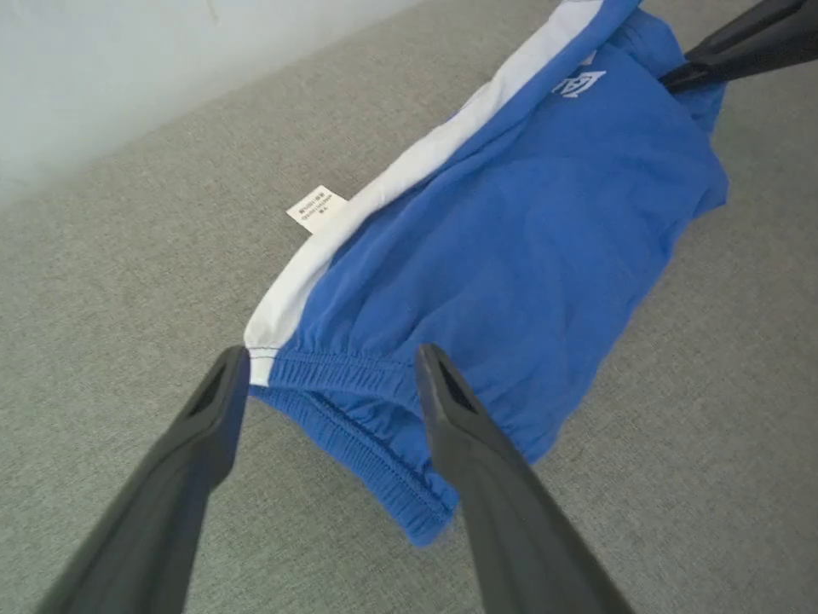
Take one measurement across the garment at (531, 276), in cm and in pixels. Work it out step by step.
Actual size ≈ 13.4 cm
Edge pixels: (401, 156), (609, 348)
Size in the image = √((609 - 401)² + (348 - 156)²) = 283 px
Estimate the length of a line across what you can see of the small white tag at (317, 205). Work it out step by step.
Actual size ≈ 2.9 cm
Edge pixels: (299, 223), (333, 192)
Size in the image = √((333 - 299)² + (223 - 192)²) = 46 px
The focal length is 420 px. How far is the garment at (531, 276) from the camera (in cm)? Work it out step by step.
Depth = focal length · actual size / size in the image = 420 · 13.4 / 283 = 19.9 cm
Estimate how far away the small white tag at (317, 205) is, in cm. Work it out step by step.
Depth = focal length · actual size / size in the image = 420 · 2.9 / 46 = 26.5 cm
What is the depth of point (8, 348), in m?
0.227
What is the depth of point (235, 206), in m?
0.259
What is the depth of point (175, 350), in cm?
21.5
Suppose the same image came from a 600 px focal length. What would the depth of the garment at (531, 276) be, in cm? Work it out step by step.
Depth = focal length · actual size / size in the image = 600 · 13.4 / 283 = 28.4 cm
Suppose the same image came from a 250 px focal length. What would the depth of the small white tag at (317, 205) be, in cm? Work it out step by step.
Depth = focal length · actual size / size in the image = 250 · 2.9 / 46 = 15.8 cm
